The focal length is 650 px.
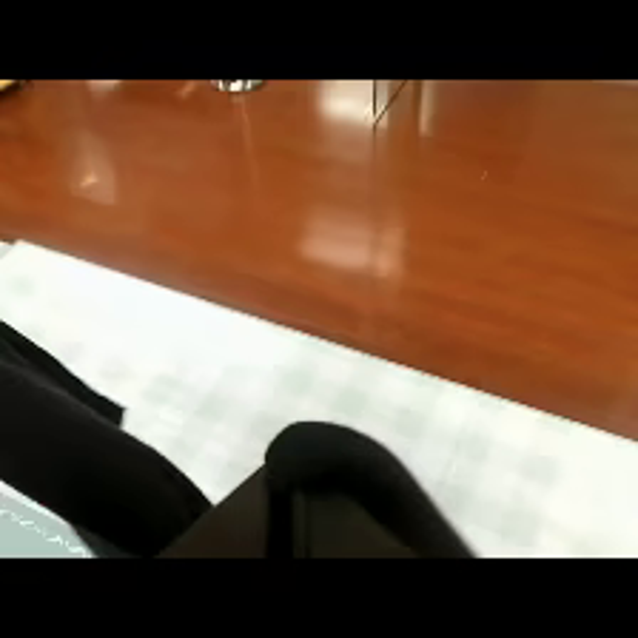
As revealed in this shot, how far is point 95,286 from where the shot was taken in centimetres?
99.1

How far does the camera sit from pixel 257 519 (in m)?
0.15

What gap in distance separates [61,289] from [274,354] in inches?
14.26

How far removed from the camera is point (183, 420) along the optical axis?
825mm

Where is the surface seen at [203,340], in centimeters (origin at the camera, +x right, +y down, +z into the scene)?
(-10.1, -1.9, 90.1)

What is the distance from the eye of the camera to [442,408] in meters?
0.80

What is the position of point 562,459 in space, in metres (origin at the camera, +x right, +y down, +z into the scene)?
(0.325, 0.120, 0.744)

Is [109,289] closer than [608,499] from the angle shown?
No

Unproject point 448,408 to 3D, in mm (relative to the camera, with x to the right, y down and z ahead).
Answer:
(210, 66, 798)

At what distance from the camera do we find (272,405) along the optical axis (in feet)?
2.71

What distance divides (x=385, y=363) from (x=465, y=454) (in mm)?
159

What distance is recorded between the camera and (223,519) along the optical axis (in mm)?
150

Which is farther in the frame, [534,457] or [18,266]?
[18,266]

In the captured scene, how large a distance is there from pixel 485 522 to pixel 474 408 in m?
0.14

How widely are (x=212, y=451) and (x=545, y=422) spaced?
1.308ft

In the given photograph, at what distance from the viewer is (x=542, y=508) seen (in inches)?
28.05

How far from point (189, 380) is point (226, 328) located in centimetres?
9.5

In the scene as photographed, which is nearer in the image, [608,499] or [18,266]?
[608,499]

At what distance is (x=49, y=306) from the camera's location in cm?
97.4

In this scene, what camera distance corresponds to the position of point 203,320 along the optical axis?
3.027 feet

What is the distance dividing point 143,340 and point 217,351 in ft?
0.36
